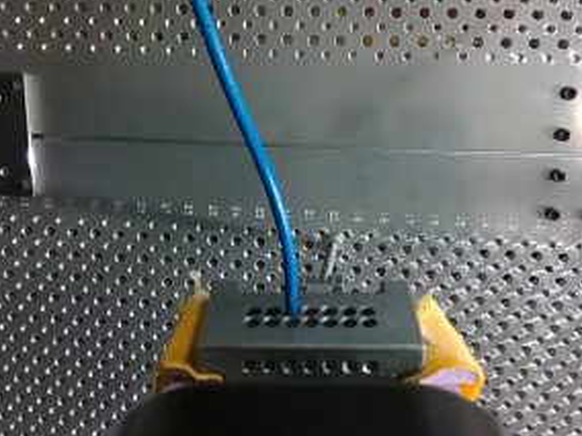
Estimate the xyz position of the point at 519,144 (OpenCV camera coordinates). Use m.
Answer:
(0.172, -0.056, 0.464)

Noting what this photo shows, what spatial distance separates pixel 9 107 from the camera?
50.0 cm

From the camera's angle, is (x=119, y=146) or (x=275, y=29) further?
(x=119, y=146)

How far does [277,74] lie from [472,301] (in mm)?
238

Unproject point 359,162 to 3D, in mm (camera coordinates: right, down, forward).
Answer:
(54, -43, 482)

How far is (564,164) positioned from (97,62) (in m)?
0.367

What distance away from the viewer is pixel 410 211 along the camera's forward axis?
19.14 inches

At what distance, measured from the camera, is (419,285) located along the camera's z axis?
0.502 metres

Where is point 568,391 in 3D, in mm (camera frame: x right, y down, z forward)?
(229, 144, 504)

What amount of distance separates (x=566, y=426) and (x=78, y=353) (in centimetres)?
42.4

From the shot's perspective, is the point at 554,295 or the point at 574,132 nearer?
the point at 574,132

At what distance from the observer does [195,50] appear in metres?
0.479

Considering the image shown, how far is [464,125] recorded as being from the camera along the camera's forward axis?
0.466 meters

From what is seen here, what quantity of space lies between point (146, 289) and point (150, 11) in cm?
22.5

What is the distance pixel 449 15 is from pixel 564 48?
3.39 inches

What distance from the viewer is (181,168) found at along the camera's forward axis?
500mm

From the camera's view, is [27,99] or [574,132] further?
[27,99]

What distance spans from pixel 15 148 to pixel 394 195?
0.308m

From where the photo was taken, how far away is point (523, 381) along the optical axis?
0.507 meters

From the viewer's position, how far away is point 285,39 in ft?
1.541

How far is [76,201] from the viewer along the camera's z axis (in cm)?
51.7
